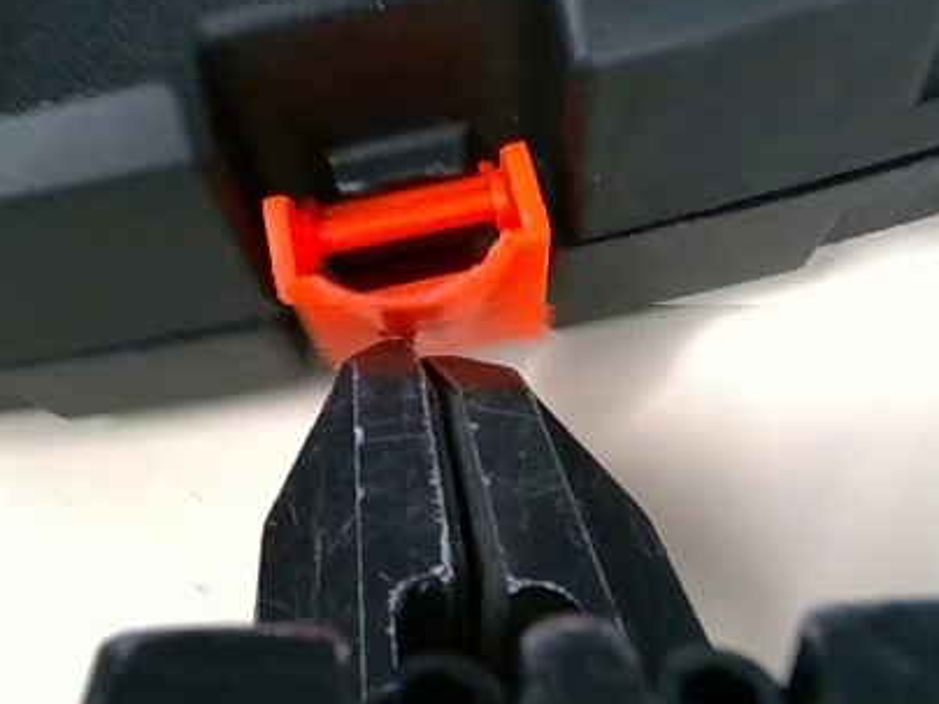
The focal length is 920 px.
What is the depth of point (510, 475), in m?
0.075
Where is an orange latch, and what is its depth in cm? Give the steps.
Pixel: (491, 298)
Opposite edges: (280, 293), (550, 234)
Apparent size = √((550 - 280)² + (293 - 234)²) = 276 px
Actual size ≈ 2.9 cm
Depth = focal length · actual size / apparent size = 920 · 2.9 / 276 = 9.7 cm
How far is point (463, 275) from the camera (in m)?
0.104
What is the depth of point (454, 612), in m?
0.065
